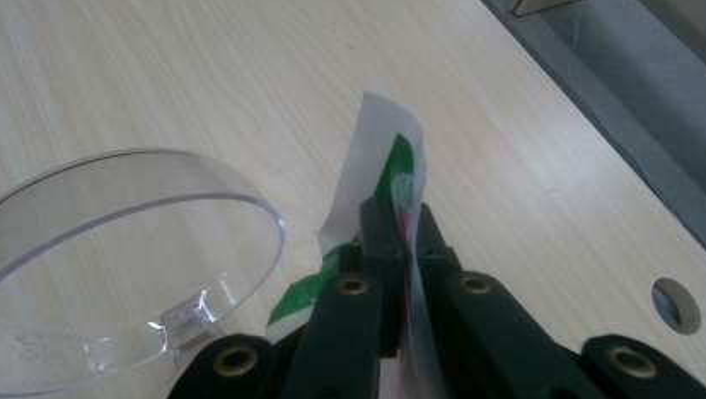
Prompt: From the camera's point of view, which is nearer: the spot at pixel (23, 260) or the spot at pixel (254, 217)?
Response: spot at pixel (23, 260)

Prompt: How far apart, point to point, are the spot at pixel (295, 17) and the spot at pixel (52, 287)? Report lengths in meters. Leave out the unit.
Response: 0.291

Prompt: dist the spot at pixel (676, 103) to the spot at pixel (23, 260)? Report lengths in meters. Leave out the unit.
Response: 1.863

Prompt: Depth to the spot at pixel (52, 287), please. Report lengths in meters. Leave out the unit.
Response: 0.218

Prompt: Depth check: is the spot at pixel (74, 266) in front of the spot at pixel (295, 17) from the camera's point of view? (Y/N)
Response: Y

Prompt: How far back is the spot at pixel (676, 103) relative to the spot at pixel (636, 336), as seen by the camera? Report lengths in meters. Leave out the unit.
Response: 1.075

Prompt: How far off is the spot at pixel (74, 266) from the spot at pixel (254, 217)? Report lengths in meters. Leave out the unit.
Response: 0.111

